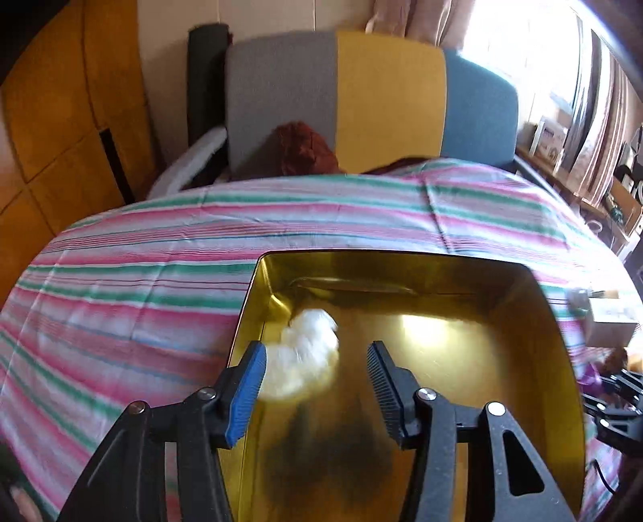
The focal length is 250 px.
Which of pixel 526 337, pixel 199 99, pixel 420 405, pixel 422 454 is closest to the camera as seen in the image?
pixel 422 454

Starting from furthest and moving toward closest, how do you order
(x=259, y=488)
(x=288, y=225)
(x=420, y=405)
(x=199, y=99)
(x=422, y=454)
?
1. (x=199, y=99)
2. (x=288, y=225)
3. (x=259, y=488)
4. (x=420, y=405)
5. (x=422, y=454)

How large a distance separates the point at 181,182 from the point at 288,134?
0.375 meters

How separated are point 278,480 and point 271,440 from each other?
33 millimetres

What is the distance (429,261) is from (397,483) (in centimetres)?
19.5

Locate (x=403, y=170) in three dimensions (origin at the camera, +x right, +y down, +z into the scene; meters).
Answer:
(0.170, -0.214, 0.426)

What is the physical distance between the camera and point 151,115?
782 mm

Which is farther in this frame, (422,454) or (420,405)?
(420,405)

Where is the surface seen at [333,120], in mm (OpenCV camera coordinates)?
(58, -530, 693)

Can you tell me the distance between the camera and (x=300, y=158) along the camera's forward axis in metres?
0.662

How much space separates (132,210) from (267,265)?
0.376m

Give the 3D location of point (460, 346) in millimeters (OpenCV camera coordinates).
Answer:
(137, 63, 201)

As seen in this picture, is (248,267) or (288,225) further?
(288,225)

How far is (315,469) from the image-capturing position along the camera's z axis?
5.66 inches

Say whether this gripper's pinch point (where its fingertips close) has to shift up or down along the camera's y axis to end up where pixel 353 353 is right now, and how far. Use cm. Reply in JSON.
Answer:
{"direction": "down", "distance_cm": 2.8}

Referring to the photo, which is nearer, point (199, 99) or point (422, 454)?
point (422, 454)

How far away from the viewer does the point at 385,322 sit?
222 mm

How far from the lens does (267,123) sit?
27.56 inches

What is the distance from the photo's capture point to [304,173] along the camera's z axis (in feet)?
2.163

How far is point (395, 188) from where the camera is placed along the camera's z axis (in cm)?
37.0

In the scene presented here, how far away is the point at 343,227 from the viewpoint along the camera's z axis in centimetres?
31.4

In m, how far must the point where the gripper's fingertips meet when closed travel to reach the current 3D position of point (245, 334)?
0.067

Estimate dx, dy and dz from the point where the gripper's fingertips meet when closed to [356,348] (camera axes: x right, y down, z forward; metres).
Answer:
(0.035, 0.024, 0.077)

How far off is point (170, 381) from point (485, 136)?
3.756 feet

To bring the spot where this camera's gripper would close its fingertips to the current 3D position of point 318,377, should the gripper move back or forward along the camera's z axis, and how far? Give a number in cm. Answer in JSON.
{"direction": "forward", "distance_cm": 6.0}

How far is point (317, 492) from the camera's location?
0.430 ft

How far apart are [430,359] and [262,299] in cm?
15.9
